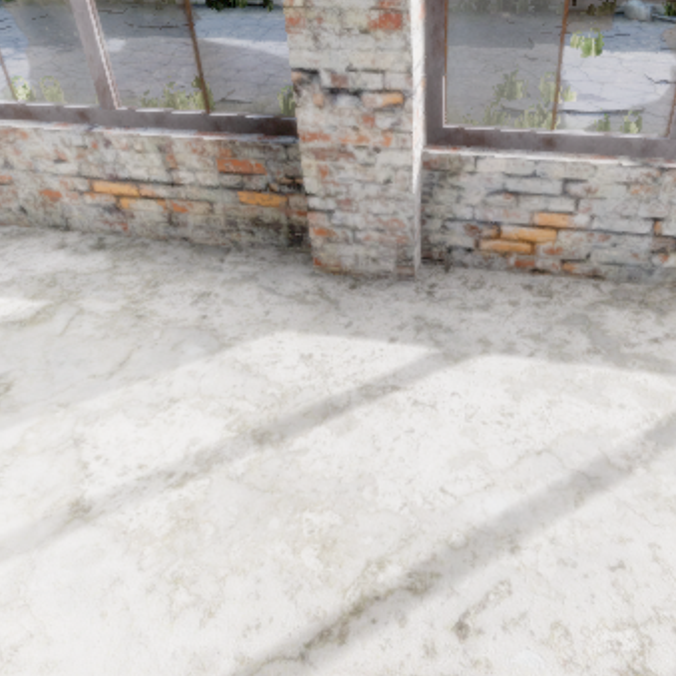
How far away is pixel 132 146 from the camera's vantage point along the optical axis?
12.6 ft

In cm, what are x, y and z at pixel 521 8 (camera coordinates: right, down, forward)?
(461, -824, 1491)

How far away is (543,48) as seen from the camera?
11.9 metres

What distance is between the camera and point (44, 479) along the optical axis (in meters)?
2.70

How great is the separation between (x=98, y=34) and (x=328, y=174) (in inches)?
61.0

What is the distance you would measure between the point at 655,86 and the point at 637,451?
9.57 m

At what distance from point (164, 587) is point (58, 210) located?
9.49 ft

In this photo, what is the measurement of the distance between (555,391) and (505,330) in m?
0.49

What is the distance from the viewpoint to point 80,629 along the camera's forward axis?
86.3 inches

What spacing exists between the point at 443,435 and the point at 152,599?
120cm

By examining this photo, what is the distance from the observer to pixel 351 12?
9.13ft

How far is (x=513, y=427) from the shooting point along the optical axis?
265 cm

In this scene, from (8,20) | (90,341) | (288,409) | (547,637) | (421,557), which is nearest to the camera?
(547,637)

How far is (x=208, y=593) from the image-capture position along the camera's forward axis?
7.33 ft

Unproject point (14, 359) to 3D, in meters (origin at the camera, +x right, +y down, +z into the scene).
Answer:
(-1.55, 0.09, 3.33)

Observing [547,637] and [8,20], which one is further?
[8,20]

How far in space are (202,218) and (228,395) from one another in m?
1.47

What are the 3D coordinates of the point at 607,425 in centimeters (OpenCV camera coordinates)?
(114, 37, 261)

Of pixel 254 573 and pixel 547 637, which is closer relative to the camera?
pixel 547 637

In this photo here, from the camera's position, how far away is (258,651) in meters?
2.06

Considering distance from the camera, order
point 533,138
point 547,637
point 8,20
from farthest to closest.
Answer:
point 8,20 → point 533,138 → point 547,637

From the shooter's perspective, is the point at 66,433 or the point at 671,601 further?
the point at 66,433

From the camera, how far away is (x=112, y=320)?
3530 mm
